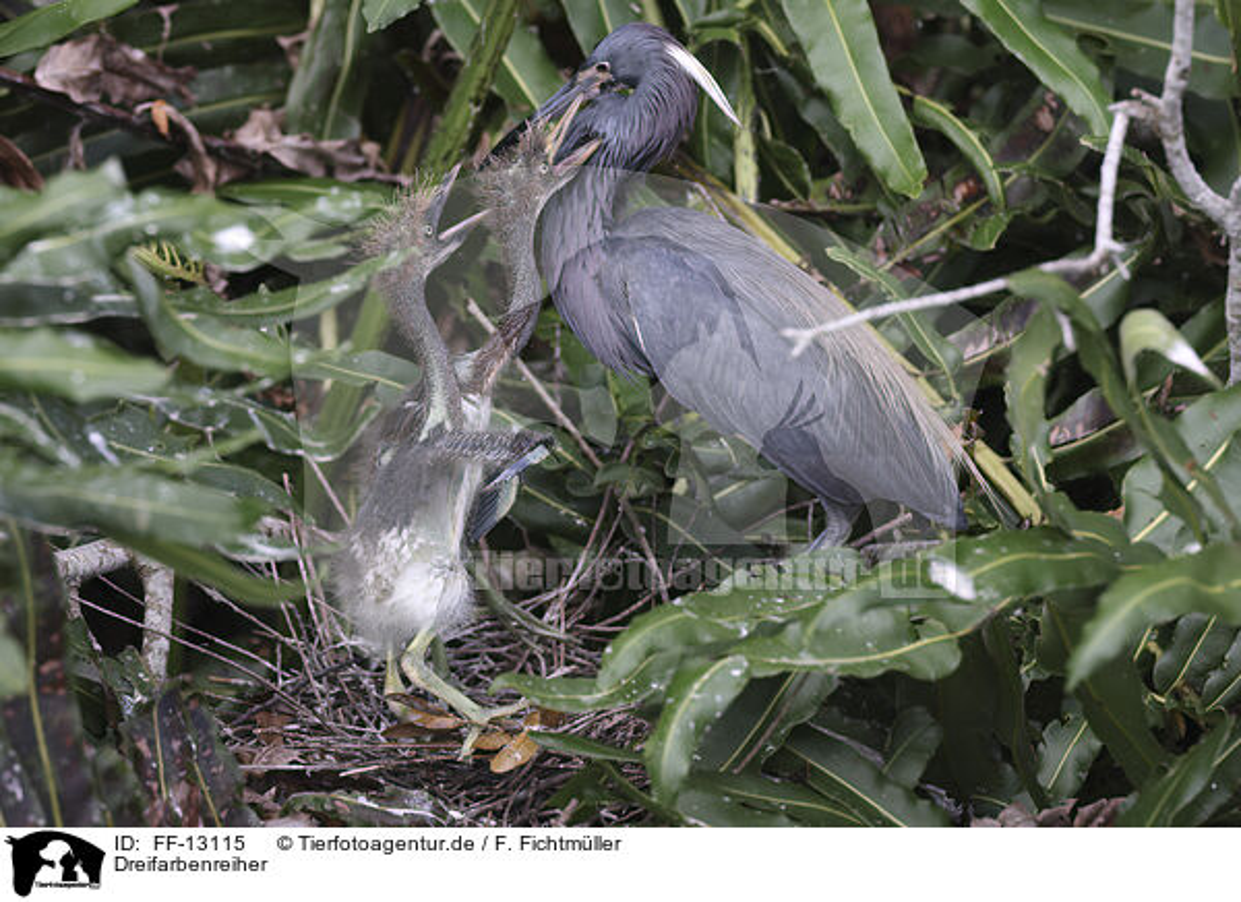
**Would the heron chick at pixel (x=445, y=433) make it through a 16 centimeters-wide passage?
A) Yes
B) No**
A

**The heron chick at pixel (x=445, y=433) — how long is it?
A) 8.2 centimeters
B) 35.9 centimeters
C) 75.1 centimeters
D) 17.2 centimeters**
B

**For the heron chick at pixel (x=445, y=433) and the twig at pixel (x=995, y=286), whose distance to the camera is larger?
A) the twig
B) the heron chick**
B

